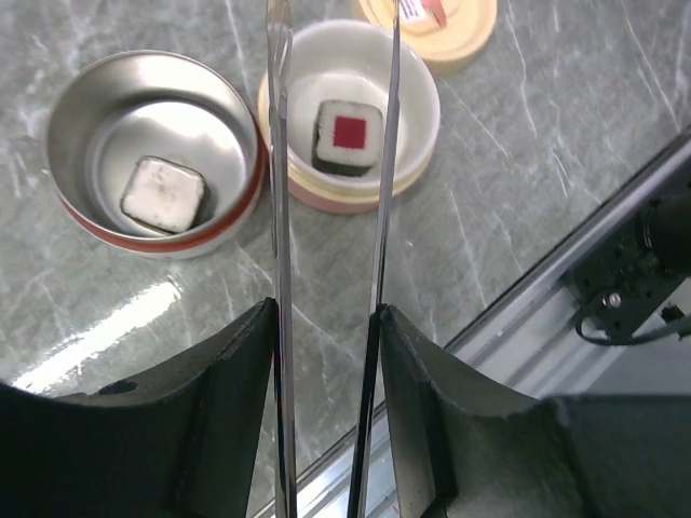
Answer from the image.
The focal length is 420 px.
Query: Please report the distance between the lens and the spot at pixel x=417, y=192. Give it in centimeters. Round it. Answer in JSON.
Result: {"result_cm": 32}
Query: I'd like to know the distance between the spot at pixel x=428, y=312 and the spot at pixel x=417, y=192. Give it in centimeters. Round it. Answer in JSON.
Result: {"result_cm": 9}
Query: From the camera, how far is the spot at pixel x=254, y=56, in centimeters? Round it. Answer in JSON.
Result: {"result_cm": 31}
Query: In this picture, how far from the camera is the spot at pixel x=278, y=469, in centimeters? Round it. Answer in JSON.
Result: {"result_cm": 26}
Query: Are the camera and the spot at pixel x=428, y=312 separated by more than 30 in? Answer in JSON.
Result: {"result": false}
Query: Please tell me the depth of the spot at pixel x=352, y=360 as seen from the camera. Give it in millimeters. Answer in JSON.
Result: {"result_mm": 290}
